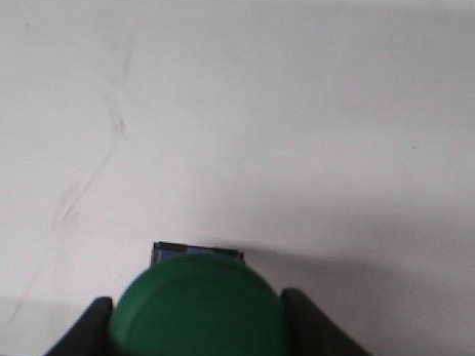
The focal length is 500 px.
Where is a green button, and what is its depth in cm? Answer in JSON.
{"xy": [199, 334], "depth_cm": 9.5}
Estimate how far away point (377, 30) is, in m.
0.212
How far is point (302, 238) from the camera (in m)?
0.206
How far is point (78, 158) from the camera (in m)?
0.217
